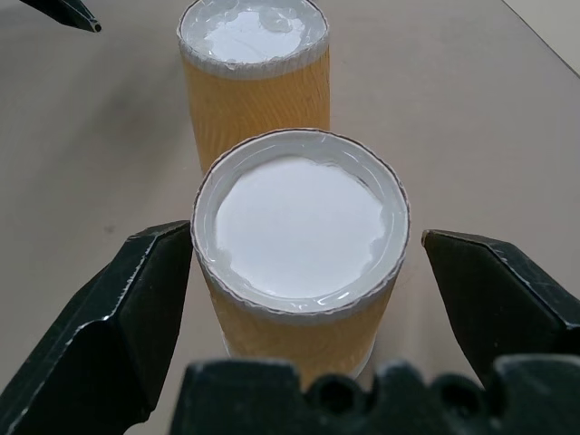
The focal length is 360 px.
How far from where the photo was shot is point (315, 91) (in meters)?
0.13

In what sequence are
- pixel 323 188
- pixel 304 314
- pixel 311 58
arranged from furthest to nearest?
pixel 311 58 → pixel 323 188 → pixel 304 314

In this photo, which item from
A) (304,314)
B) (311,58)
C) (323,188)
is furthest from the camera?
(311,58)

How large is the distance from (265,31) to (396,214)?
0.09m

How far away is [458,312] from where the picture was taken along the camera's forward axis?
8.7cm

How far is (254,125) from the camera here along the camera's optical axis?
13.1 cm

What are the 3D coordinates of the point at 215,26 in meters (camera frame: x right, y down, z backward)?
(-0.026, -0.070, -0.132)

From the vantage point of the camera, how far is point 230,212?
88 millimetres

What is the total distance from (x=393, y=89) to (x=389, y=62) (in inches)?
1.18

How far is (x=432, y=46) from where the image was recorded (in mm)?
268

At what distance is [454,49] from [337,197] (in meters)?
0.24

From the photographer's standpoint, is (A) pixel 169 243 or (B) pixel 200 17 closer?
(A) pixel 169 243

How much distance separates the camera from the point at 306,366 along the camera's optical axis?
92 millimetres

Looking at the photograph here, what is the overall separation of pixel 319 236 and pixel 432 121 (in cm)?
17.3

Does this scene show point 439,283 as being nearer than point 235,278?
No

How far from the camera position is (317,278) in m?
0.08

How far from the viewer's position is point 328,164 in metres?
0.10

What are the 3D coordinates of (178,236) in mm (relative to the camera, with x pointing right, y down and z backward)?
(-27, 5, -91)

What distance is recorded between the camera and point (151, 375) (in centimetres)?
6.8

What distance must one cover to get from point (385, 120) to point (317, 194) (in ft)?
0.50

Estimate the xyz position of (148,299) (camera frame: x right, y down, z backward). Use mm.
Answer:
(-26, 16, -68)

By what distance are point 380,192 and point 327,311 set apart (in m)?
0.03

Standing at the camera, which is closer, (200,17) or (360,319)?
(360,319)
